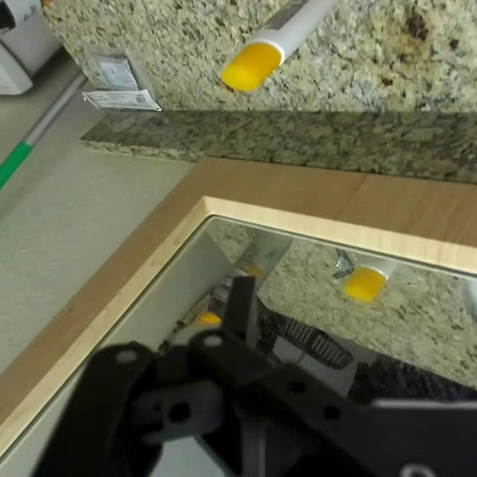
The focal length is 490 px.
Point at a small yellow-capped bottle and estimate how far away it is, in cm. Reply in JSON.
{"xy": [273, 44], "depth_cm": 33.2}
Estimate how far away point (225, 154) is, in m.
0.508
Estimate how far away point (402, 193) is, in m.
0.356
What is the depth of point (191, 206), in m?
0.463
